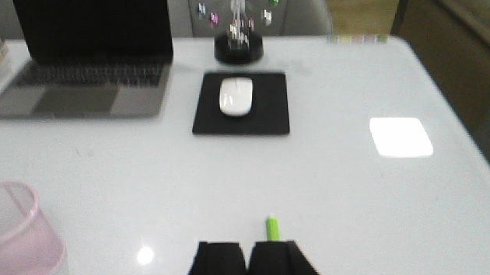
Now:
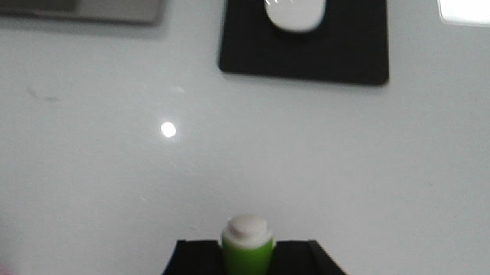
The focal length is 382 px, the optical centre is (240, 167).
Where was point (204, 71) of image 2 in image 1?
[184, 137]
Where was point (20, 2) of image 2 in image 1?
[73, 109]
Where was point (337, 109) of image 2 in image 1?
[263, 150]
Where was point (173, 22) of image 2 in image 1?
[165, 115]
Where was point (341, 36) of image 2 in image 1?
[263, 116]
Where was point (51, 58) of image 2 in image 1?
[91, 136]
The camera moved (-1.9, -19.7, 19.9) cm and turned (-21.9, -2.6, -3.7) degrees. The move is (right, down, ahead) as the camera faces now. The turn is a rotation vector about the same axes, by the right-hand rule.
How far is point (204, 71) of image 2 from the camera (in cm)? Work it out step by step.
In image 1: (184, 137)
Lens distortion: small
With the camera's turn undone = (184, 137) rotated by (21.9, 2.6, 3.7) degrees = (204, -25)
Shift in y = -25 - 71 = -96 px
Pixels from centre = -25 - 167 = -192 px
Depth = (focal length · move down - pixels from centre · move ahead) / shift = (382 · (-19.7) - (-192) · 19.9) / (-96) = (-7525.4 - (-3820.8)) / (-96) = -3704.6 / (-96) = 38.6 cm
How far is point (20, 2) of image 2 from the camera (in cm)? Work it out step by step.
In image 1: (73, 109)
Lens distortion: small
With the camera's turn undone = (73, 109) rotated by (21.9, 2.6, 3.7) degrees = (80, -68)
Shift in y = -68 - 2 = -70 px
Pixels from centre = -68 - 167 = -235 px
Depth = (focal length · move down - pixels from centre · move ahead) / shift = (382 · (-19.7) - (-235) · 19.9) / (-70) = (-7525.4 - (-4676.5)) / (-70) = -2848.9 / (-70) = 40.7 cm
